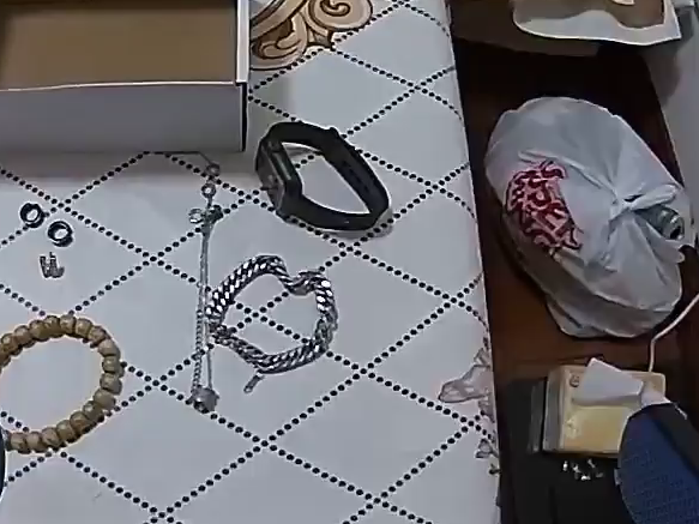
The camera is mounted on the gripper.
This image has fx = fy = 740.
Hey, how wide's the black wristband, in millimeters? ~75 mm
What's the distance from my viewpoint to the cardboard box, in millimeters? ~459 mm
The white plastic bag at (598, 220) or the black wristband: which one is farther away from the camera? the white plastic bag
